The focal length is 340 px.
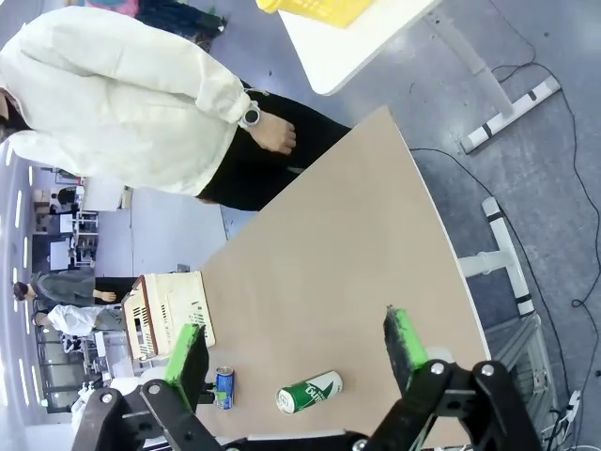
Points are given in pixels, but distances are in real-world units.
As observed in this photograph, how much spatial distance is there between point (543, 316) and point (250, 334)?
3.763 feet

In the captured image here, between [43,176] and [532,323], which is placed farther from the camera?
[43,176]

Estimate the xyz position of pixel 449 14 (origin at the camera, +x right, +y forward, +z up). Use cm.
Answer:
(77.5, 136.4, 112.9)

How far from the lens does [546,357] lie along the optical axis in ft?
3.02

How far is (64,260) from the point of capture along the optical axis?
6150 millimetres

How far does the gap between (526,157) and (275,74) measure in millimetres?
1945

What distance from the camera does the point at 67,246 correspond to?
6.22m

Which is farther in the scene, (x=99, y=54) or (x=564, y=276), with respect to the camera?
(x=564, y=276)

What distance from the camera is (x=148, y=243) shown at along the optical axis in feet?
15.30

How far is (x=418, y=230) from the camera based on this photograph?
528 millimetres

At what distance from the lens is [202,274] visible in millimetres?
1098

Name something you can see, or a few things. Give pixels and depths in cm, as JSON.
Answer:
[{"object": "green can", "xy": [308, 392], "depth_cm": 57.5}]

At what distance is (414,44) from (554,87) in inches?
31.37

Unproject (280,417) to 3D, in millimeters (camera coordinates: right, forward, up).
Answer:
(-50, 788, -480)

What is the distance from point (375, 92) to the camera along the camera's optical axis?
1.75m

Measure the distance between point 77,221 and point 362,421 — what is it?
7.66 metres

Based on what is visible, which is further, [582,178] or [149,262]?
[149,262]

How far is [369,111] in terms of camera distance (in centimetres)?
179.0
